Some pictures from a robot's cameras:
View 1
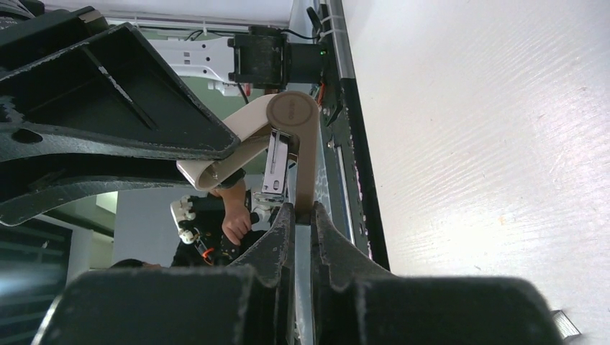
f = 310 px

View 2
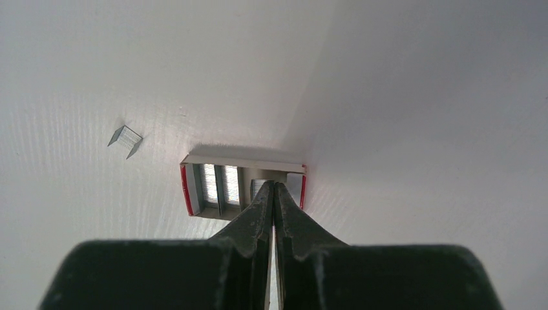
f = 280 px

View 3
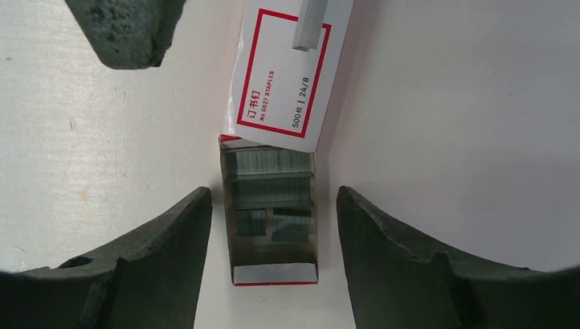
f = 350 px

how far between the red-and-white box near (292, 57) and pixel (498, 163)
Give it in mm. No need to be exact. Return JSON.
{"answer_mm": 103}
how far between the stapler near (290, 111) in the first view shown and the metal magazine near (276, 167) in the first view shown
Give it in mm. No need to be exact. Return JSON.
{"answer_mm": 31}
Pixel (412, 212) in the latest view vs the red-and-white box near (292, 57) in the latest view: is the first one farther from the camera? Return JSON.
{"answer": true}
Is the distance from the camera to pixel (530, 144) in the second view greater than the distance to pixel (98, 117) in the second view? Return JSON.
{"answer": false}
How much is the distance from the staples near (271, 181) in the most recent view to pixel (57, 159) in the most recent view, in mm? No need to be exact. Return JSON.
{"answer_mm": 93}
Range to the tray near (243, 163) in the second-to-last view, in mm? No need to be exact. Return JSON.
{"answer_mm": 152}
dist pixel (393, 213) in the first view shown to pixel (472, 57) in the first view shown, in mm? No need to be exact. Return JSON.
{"answer_mm": 167}
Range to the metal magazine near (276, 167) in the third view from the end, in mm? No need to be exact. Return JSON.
{"answer_mm": 146}
